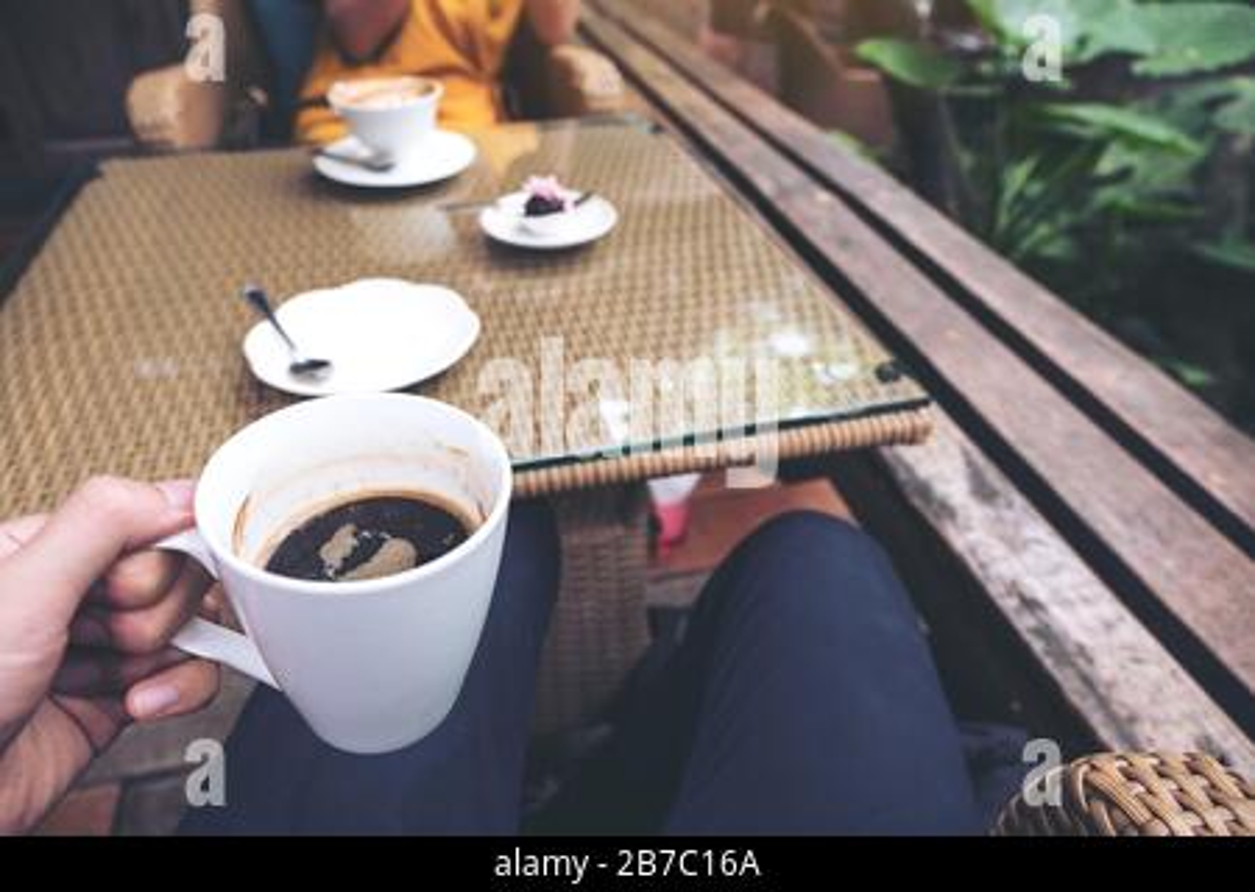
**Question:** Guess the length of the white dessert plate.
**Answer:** 11.2 centimeters

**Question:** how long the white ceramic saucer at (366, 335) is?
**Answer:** 16.3 centimeters

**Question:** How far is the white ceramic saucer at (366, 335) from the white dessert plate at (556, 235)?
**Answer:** 19.9 centimeters

